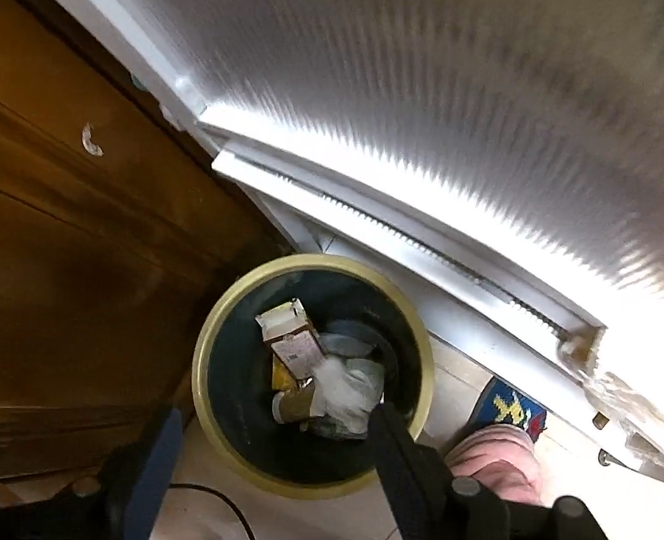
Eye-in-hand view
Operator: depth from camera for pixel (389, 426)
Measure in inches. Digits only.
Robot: 3.9
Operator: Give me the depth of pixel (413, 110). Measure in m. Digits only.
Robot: 0.123
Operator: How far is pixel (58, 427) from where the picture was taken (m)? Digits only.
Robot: 0.296
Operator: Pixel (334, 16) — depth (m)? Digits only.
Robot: 0.097
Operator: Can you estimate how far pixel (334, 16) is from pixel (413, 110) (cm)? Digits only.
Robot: 4.2
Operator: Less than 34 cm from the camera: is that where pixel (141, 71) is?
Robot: yes
